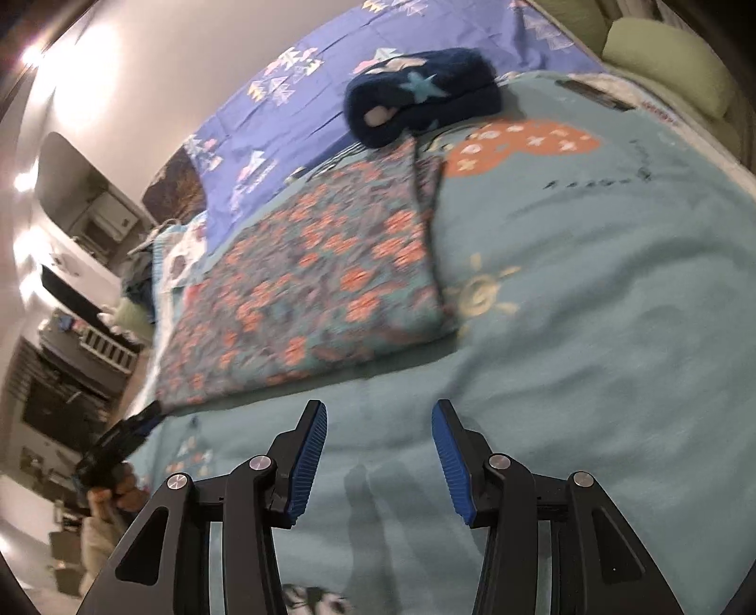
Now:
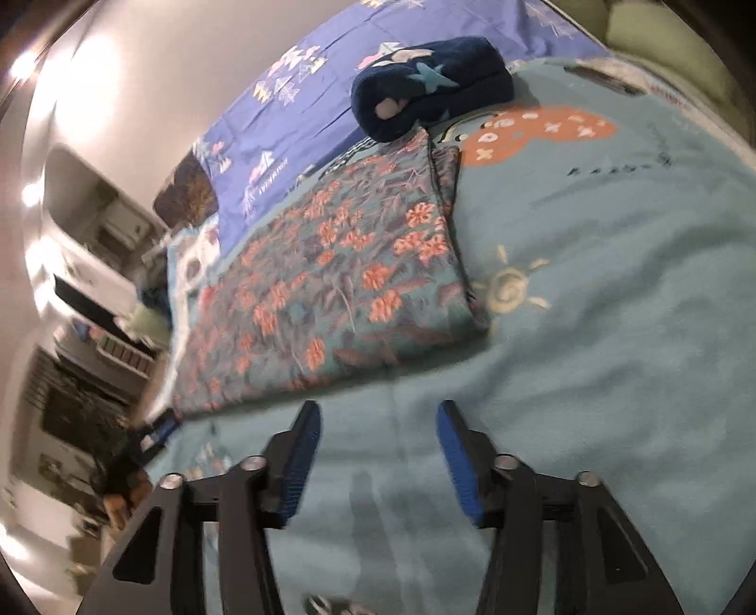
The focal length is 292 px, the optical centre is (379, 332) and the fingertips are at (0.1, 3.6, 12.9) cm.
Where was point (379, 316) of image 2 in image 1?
[357, 317]
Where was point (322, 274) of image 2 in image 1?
[305, 275]
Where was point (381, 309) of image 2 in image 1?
[359, 310]
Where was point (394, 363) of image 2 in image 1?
[370, 361]
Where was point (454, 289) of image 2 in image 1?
[427, 293]
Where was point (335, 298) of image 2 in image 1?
[316, 299]
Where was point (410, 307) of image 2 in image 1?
[386, 309]
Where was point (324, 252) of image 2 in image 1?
[307, 255]
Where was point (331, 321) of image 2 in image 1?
[311, 321]
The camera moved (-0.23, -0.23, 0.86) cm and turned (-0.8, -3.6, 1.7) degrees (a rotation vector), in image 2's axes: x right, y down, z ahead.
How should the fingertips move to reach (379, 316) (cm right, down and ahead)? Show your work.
Same point in image 1: (357, 317)
Lens distortion: small
Corrected for the turn = (357, 317) rotated by (0.8, 3.6, -1.7) degrees = (375, 313)
Shift in x = 375 - 379 = -4 px, too small to triangulate
Depth ≈ 15.1 cm
Right of the camera = (x - centre x) * depth / focal length = (379 - 379) * 15.1 / 292 = 0.0 cm
Down from the camera = (y - centre y) * depth / focal length = (316 - 332) * 15.1 / 292 = -0.8 cm
Offset = (right, down, depth) - fingertips = (0.0, -0.8, 15.1) - (0.1, 3.6, 12.9) = (-0.1, -4.4, 2.2) cm
Is that point where the fingertips would close? no
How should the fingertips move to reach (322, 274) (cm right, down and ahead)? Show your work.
Same point in image 1: (305, 275)
Lens distortion: small
Corrected for the turn = (305, 275) rotated by (0.8, 3.6, -1.7) degrees = (322, 274)
Shift in x = 322 - 322 = 0 px, too small to triangulate
Depth ≈ 20.8 cm
Right of the camera ≈ -4.1 cm
Down from the camera ≈ -4.3 cm
Offset = (right, down, depth) - fingertips = (-4.1, -4.3, 20.8) - (0.1, 3.6, 12.9) = (-4.2, -7.9, 7.9) cm
Is that point where the fingertips would close? no
